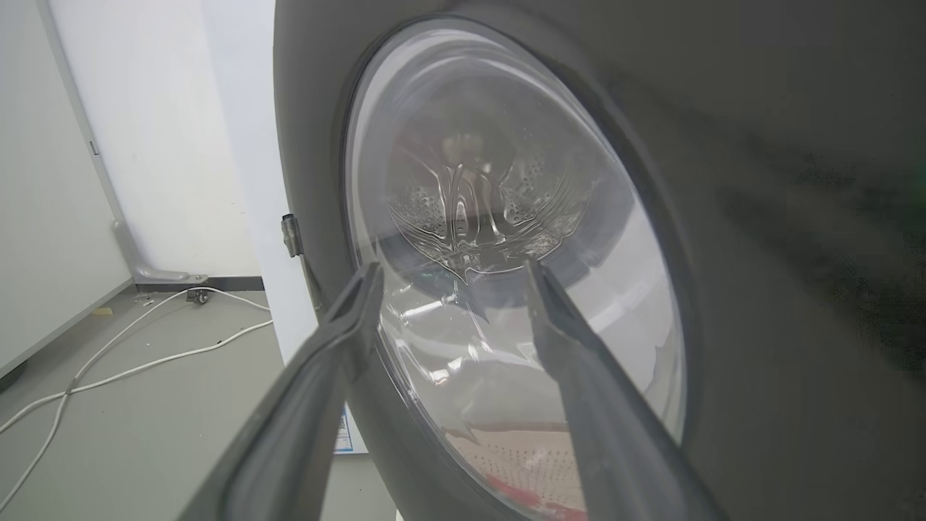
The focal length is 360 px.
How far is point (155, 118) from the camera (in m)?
0.878
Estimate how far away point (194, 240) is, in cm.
104.1
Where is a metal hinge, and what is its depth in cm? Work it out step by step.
Pixel: (291, 243)
Edge pixels: (287, 214), (295, 255)
Apparent size = √((295 - 287)² + (255 - 214)²) = 42 px
True size ≈ 4.8 cm
Depth = focal length × true size / apparent size = 360 × 4.8 / 42 = 41.1 cm
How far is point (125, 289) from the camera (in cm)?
104.6
